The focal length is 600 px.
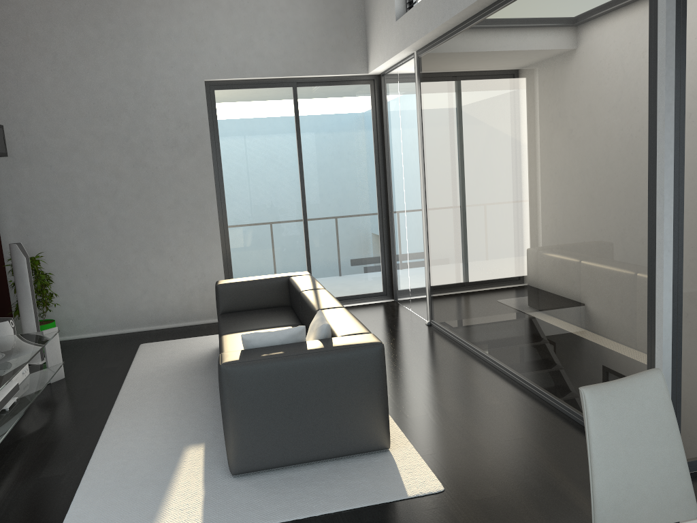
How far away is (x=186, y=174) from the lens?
6.67m

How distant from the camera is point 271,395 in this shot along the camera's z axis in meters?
3.25

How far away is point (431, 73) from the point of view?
18.0 feet

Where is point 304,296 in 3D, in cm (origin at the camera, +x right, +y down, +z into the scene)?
(-35, 28, 480)

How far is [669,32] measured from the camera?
2692 millimetres

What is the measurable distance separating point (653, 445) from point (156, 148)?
593 centimetres

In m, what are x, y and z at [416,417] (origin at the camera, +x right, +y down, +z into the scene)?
(0.45, 1.02, 3.93)

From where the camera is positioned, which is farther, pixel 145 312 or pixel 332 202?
pixel 332 202

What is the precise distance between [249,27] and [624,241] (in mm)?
4965

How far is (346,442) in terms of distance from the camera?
3387mm

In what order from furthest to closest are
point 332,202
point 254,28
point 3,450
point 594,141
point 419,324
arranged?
point 332,202 → point 254,28 → point 419,324 → point 3,450 → point 594,141

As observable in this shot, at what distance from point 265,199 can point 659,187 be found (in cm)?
484

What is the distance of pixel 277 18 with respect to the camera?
667cm

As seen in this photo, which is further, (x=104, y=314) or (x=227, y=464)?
(x=104, y=314)

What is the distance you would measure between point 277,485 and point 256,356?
68 centimetres

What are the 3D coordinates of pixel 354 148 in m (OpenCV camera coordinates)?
(0.08, -1.35, 7.18)

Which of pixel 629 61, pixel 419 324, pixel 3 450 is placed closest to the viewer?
pixel 629 61

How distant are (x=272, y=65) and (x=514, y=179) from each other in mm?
3613

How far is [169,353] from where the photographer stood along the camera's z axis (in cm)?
579

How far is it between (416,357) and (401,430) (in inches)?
57.4

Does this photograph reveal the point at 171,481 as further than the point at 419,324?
No

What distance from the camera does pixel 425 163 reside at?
5.85 metres

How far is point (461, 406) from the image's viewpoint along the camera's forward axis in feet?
13.4
